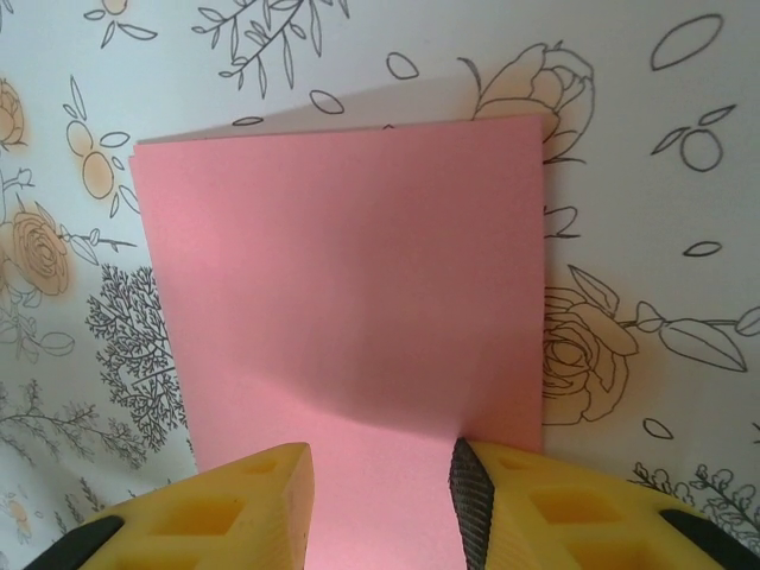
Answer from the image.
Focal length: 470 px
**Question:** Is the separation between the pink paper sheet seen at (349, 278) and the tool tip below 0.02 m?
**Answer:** no

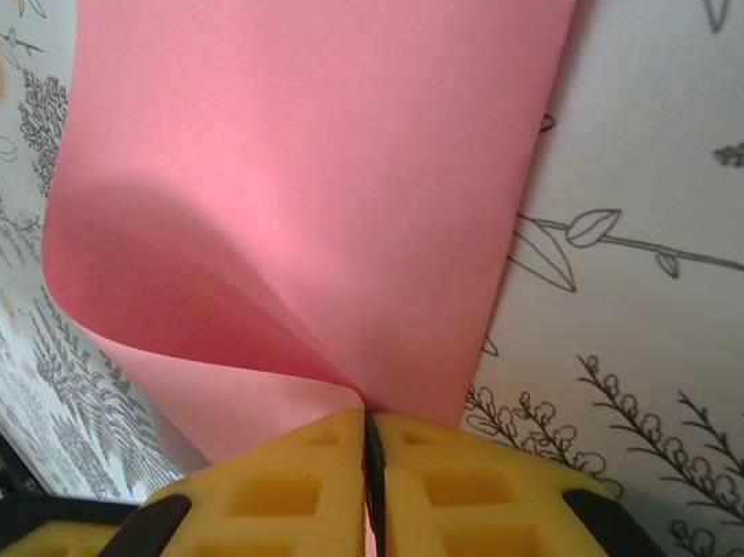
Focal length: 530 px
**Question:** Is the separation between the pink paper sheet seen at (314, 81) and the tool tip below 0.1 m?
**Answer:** yes

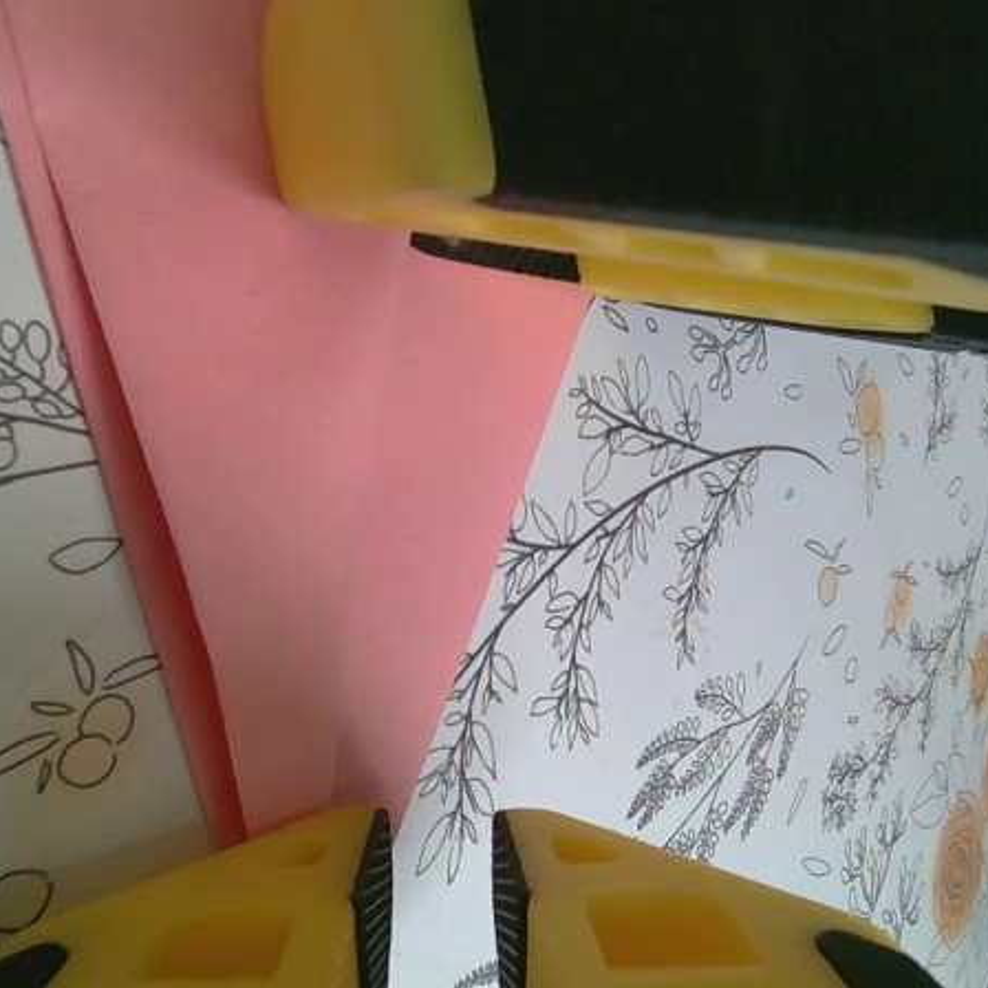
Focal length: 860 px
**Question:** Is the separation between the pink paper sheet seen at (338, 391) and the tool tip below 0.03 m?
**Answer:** no

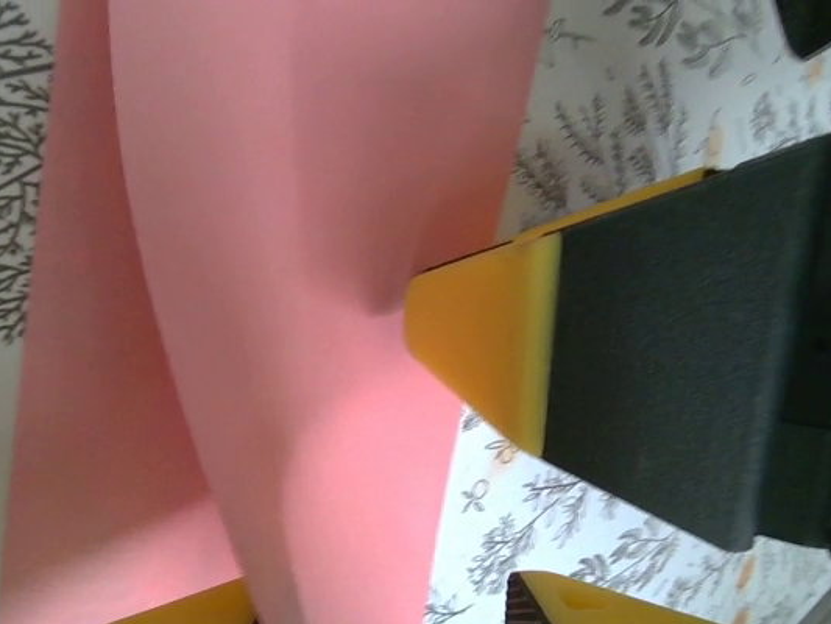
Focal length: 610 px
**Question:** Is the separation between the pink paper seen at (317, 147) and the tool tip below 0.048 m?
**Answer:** no

